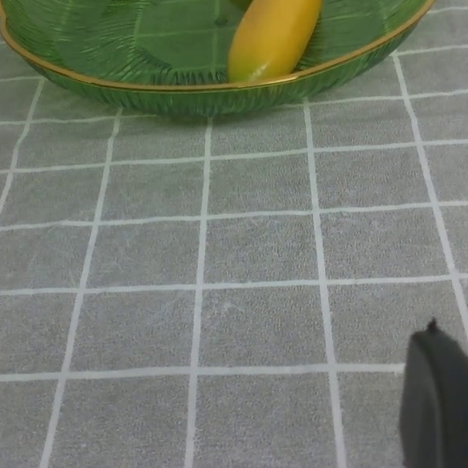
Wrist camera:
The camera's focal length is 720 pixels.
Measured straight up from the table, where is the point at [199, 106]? roughly 1.0 inches
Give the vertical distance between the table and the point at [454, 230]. roughly 0.0 inches
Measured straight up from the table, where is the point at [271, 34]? roughly 1.2 inches
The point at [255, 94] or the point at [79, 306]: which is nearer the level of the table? the point at [79, 306]
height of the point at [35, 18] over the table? roughly 0.7 inches
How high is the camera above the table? roughly 8.7 inches
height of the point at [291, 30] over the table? roughly 1.0 inches
